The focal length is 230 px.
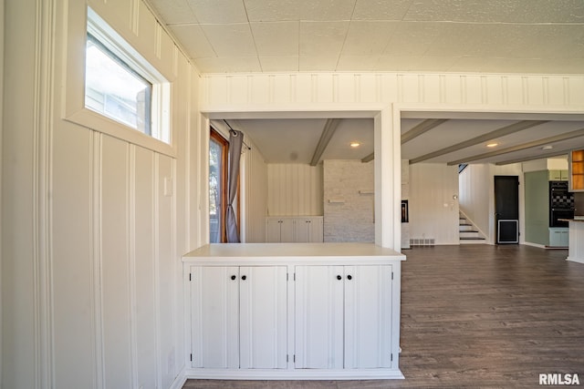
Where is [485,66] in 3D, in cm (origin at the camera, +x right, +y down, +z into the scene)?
(165, -109, 198)

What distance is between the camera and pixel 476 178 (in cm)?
794

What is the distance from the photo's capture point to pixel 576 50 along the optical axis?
1766mm

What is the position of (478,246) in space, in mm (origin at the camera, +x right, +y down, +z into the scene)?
(5572, 1553, 6973)

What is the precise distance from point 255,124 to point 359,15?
2.21 m

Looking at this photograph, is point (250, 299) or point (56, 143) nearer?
point (56, 143)

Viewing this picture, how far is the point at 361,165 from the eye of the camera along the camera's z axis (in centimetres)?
648

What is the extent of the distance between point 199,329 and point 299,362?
0.83 metres

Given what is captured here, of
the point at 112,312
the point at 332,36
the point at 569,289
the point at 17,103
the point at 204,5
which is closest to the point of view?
the point at 17,103

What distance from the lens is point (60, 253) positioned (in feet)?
2.97

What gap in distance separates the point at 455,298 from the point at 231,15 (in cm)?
423

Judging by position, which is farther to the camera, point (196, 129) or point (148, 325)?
point (196, 129)

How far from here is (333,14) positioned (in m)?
1.44

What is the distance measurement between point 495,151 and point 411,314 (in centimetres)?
468

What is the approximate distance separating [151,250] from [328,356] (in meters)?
1.53

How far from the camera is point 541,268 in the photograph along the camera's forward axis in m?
4.75

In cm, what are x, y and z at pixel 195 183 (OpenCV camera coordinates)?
(-85, -10, 206)

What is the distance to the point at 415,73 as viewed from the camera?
2.09 metres

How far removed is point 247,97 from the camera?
2.12 m

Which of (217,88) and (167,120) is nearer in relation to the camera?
(167,120)

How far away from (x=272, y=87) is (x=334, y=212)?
15.8ft

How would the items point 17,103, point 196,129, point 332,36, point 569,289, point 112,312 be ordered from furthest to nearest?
point 569,289 > point 196,129 > point 332,36 > point 112,312 > point 17,103

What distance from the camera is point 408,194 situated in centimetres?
677
